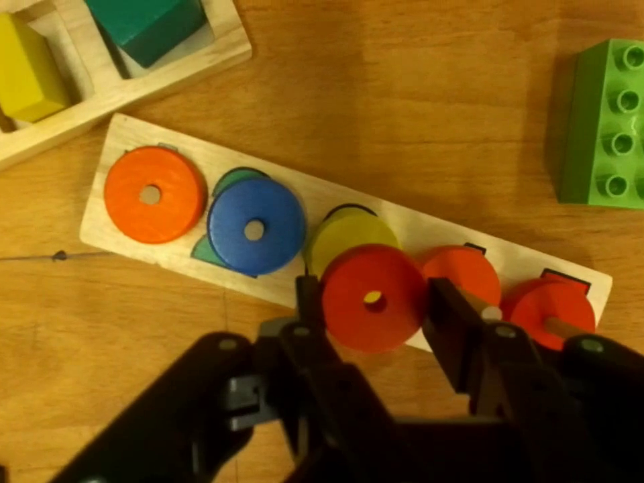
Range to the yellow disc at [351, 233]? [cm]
Looks like 18.9cm.

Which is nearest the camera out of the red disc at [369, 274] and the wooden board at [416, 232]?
the red disc

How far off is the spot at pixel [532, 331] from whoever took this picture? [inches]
Roughly 8.0in from the viewpoint.

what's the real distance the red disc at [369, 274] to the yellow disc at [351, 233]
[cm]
Straight line: 3.2cm.

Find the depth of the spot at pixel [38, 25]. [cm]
The spot at pixel [38, 25] sits about 18.7cm away.

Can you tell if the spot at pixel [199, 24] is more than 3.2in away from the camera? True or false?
True.

